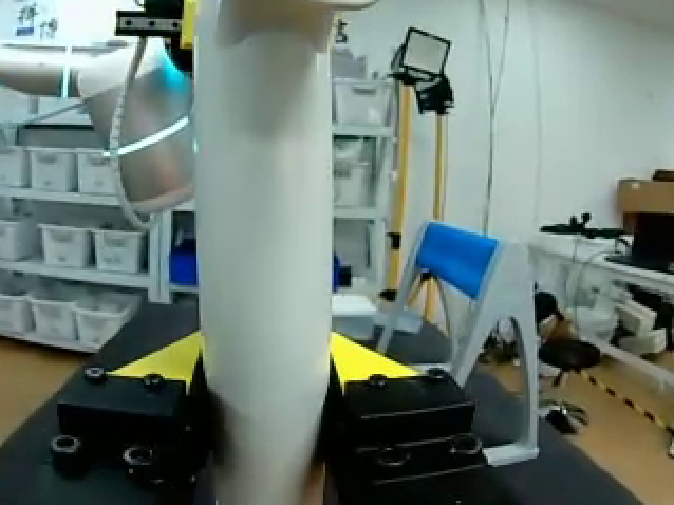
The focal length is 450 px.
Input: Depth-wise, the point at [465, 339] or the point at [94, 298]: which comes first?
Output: The point at [465, 339]
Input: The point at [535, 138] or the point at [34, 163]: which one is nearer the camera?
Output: The point at [34, 163]
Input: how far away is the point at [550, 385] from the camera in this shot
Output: 2.33 metres
